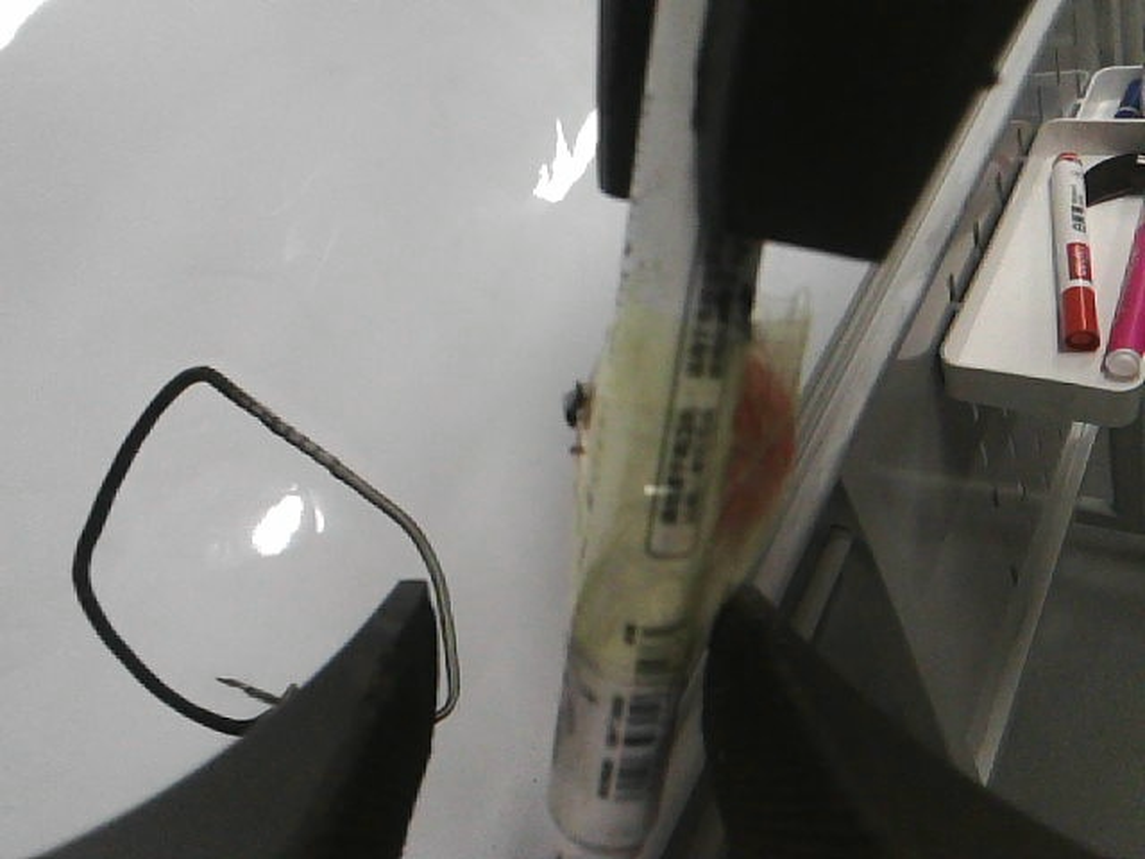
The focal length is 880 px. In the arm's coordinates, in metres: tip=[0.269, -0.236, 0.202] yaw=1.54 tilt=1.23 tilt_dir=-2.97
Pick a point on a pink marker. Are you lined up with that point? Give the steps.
Pink marker: at (1119, 367)
Spot straight below the gripper: (570, 644)
Offset right in the picture ≈ 0.145 m
Offset up in the picture ≈ 0.242 m
Picture right, in the arm's axes = (cos(yaw), sin(yaw)) = (cos(1.54), sin(1.54)) = (0.031, 1.000)
Picture up, in the arm's axes = (-sin(yaw), cos(yaw)) = (-1.000, 0.031)
Move = offset right × picture right + offset up × picture up = 0.145 × (0.031, 1.000) + 0.242 × (-1.000, 0.031) = (-0.238, 0.153) m
Goal = tip + move = (0.269, -0.236) + (-0.238, 0.153) = (0.031, -0.083) m
Distance to move = √((-0.238)² + 0.153²) = 0.283 m
Lined up (within 0.02 m)? 0.283 ≥ 0.02, so no
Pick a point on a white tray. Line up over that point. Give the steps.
White tray: at (1004, 358)
Spot straight below the gripper: (570, 644)
Offset right in the picture ≈ 0.104 m
Offset up in the picture ≈ 0.263 m
Picture right, in the arm's axes = (cos(yaw), sin(yaw)) = (cos(1.54), sin(1.54)) = (0.031, 1.000)
Picture up, in the arm's axes = (-sin(yaw), cos(yaw)) = (-1.000, 0.031)
Move = offset right × picture right + offset up × picture up = 0.104 × (0.031, 1.000) + 0.263 × (-1.000, 0.031) = (-0.260, 0.112) m
Goal = tip + move = (0.269, -0.236) + (-0.260, 0.112) = (0.009, -0.124) m
Distance to move = √((-0.260)² + 0.112²) = 0.283 m
Lined up to begin with (within 0.02 m)? 0.283 ≥ 0.02, so no
